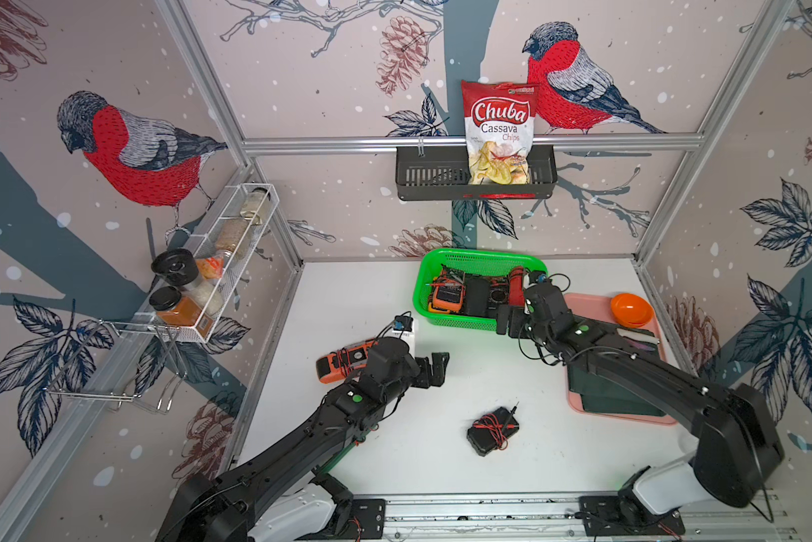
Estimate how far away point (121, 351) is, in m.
0.592
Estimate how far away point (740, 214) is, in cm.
83.8
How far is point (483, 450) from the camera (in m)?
0.805
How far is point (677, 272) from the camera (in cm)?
110.4
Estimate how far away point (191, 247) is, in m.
0.755
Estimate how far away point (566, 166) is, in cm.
105.5
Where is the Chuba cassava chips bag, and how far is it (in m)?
(499, 118), 0.830 m
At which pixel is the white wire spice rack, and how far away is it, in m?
(223, 249), 0.768 m
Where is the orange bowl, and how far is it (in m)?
(628, 309), 1.054 m
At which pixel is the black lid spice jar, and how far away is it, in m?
(175, 266), 0.627 m
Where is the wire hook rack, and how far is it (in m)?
(129, 361), 0.599 m
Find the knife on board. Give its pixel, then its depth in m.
(644, 335), 1.017 m
